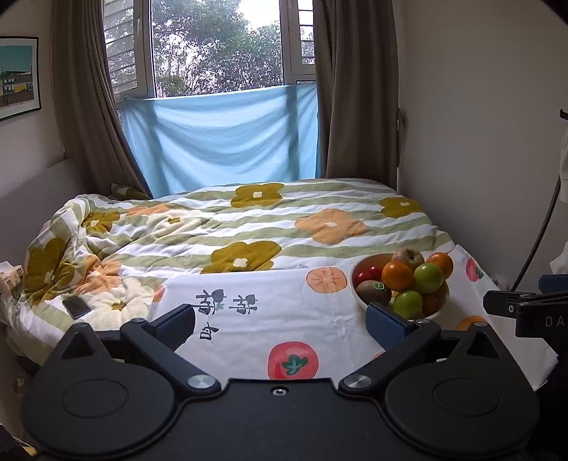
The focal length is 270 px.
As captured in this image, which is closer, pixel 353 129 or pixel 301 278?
pixel 301 278

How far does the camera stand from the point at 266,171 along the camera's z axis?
1.740 meters

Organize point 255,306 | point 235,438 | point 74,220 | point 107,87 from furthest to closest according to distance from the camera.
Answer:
point 107,87 > point 74,220 > point 255,306 > point 235,438

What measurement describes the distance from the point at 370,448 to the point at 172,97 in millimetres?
1829

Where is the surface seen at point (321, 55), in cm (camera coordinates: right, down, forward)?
(24.3, -110.6, 123.5)

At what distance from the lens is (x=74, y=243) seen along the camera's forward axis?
86.7 centimetres

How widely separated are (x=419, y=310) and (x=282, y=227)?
741 mm

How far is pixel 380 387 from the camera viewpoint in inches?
2.38

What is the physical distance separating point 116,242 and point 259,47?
141.3cm

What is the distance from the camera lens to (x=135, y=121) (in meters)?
1.435

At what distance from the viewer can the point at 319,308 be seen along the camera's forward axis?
465 mm

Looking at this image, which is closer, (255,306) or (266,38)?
(255,306)

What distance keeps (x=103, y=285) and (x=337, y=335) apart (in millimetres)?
864

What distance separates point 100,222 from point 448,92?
1.827 meters

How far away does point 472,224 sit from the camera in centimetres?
95.6

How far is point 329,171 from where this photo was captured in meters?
1.630

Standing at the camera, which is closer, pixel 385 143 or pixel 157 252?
pixel 157 252

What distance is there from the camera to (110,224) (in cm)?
111.4

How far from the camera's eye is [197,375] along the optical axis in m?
0.064

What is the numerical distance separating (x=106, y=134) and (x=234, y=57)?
3.142 ft

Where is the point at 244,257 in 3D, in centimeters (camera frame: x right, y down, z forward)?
(-12.5, 4.0, 92.8)

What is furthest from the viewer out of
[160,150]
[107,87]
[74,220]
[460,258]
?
[160,150]

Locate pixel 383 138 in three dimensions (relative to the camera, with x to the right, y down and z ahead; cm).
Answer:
(66.3, -68.3, 149.9)
